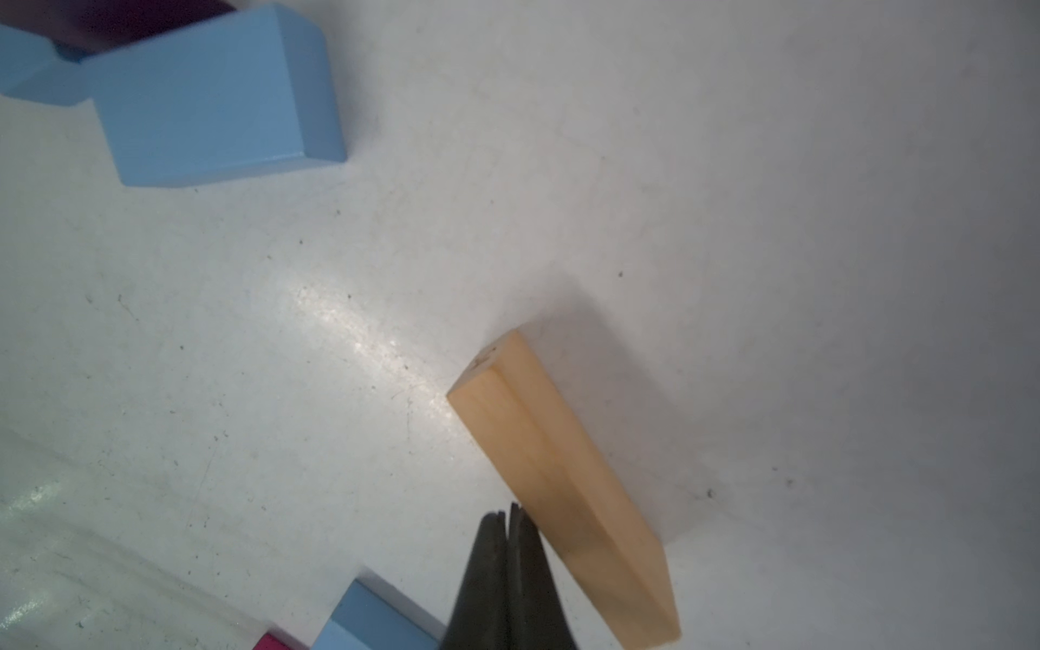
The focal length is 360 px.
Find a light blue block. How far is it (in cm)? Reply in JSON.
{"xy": [214, 100], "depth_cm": 8.2}
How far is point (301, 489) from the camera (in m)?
0.133
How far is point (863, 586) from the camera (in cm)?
9.5
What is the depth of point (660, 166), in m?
0.079
